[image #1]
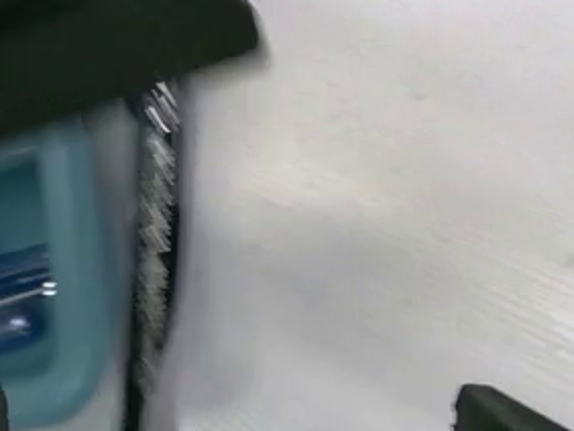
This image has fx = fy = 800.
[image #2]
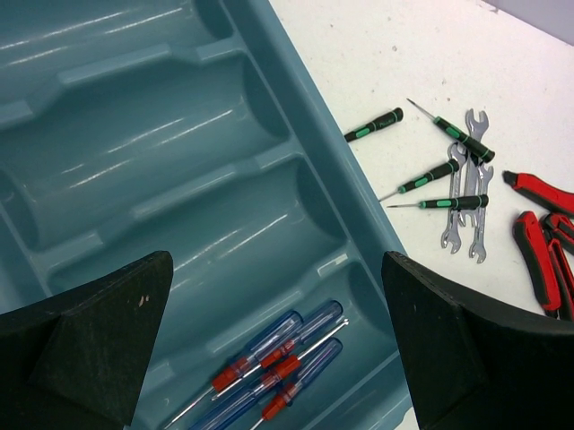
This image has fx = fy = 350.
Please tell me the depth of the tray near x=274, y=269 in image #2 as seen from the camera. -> 36.5 centimeters, roughly.
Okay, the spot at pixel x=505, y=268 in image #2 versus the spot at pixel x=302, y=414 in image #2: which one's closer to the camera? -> Should be the spot at pixel x=302, y=414 in image #2.
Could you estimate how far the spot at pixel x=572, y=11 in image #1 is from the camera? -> Close to 37.2 centimeters.
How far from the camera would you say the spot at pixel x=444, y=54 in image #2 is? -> Depth: 52.3 centimeters.
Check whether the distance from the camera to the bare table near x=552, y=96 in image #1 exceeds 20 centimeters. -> Yep
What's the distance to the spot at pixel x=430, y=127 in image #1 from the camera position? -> Approximately 37.8 centimeters.
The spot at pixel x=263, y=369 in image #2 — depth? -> Around 34.0 centimeters.
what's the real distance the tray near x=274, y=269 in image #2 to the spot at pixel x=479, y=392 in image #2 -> ~29.6 centimeters
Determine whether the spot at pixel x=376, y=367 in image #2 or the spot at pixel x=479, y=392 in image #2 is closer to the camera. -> The spot at pixel x=479, y=392 in image #2, by the look of it.
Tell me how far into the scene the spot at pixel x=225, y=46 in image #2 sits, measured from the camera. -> Roughly 34.8 centimeters.
